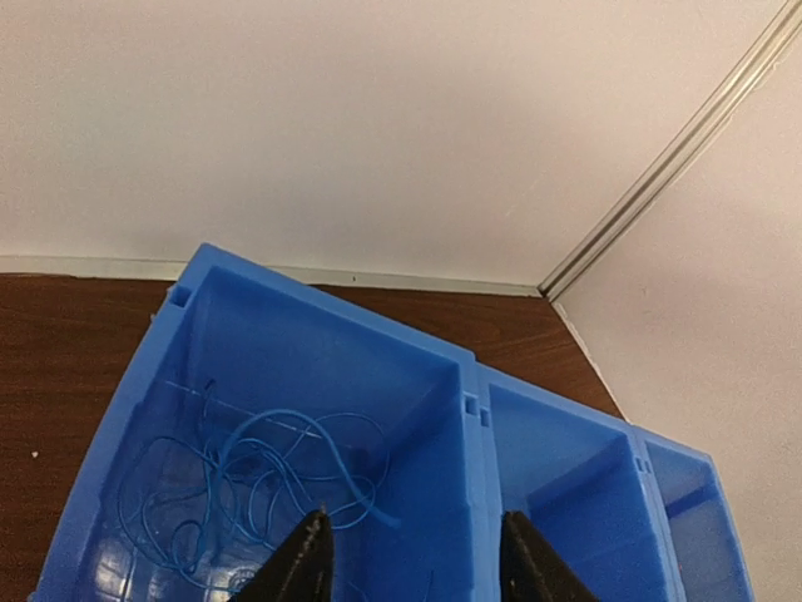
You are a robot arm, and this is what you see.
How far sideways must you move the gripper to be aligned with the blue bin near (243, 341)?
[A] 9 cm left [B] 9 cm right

[A]

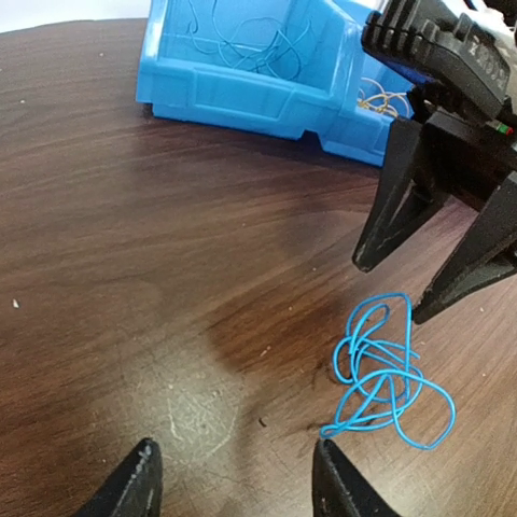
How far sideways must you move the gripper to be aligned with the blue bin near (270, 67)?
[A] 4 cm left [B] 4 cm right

[B]

